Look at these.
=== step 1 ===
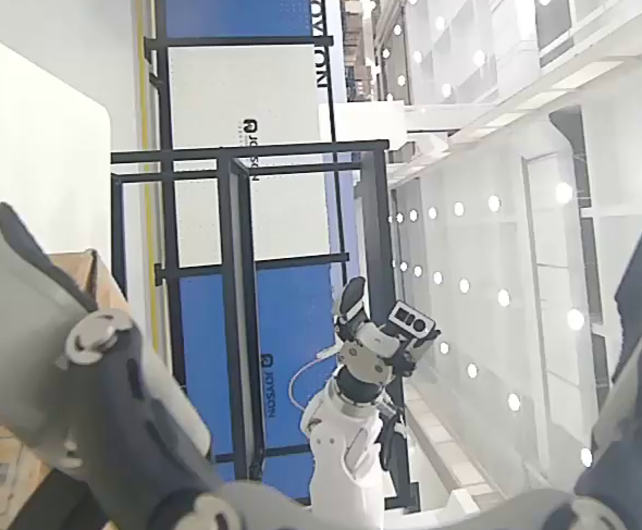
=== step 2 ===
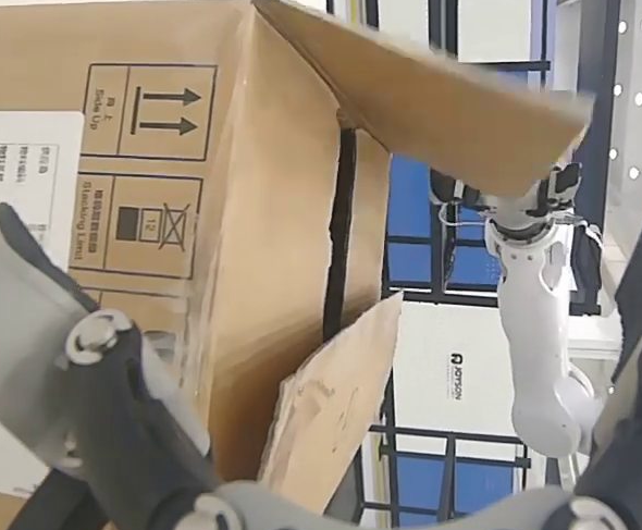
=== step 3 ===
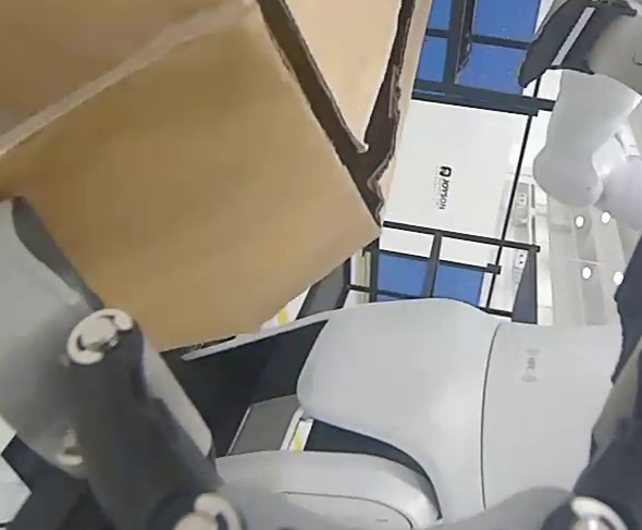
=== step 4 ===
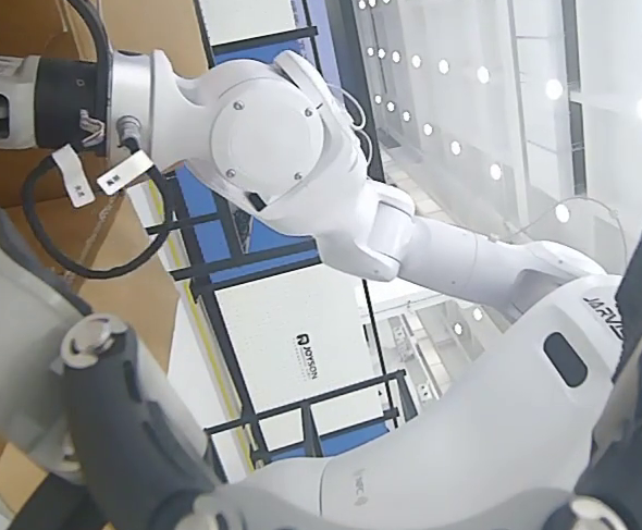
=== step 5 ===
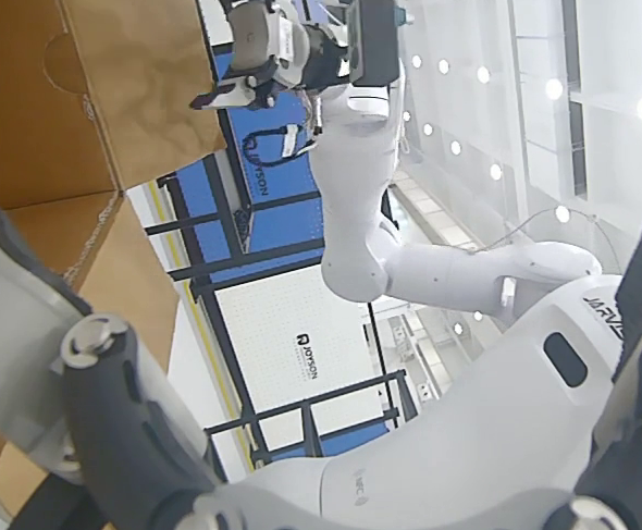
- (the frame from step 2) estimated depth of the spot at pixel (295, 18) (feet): 0.5
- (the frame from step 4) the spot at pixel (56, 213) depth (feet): 1.5
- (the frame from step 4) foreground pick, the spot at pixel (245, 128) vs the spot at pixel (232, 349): spot at pixel (245, 128)
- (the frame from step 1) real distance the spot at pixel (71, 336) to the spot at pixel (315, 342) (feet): 10.9
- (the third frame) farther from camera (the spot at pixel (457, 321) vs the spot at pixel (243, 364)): spot at pixel (243, 364)
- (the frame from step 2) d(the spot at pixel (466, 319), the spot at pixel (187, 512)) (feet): 12.1
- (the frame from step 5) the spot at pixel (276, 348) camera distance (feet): 12.7
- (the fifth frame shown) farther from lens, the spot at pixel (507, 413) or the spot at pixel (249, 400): spot at pixel (249, 400)
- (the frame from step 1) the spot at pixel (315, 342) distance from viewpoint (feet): 11.0
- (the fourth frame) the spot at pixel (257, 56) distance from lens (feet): 10.0
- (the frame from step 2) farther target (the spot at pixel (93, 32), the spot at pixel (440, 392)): spot at pixel (440, 392)
